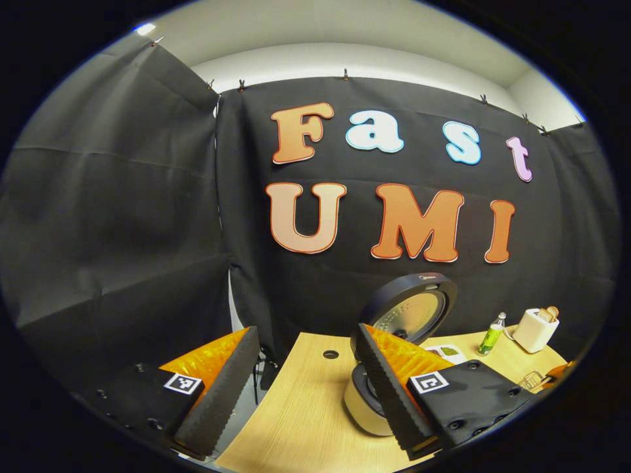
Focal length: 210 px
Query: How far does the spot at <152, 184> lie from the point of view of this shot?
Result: Roughly 50.7 cm.
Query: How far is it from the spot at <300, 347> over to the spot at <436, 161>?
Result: Roughly 102.6 cm.
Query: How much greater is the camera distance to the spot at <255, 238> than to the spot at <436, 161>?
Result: Roughly 28.8 cm.
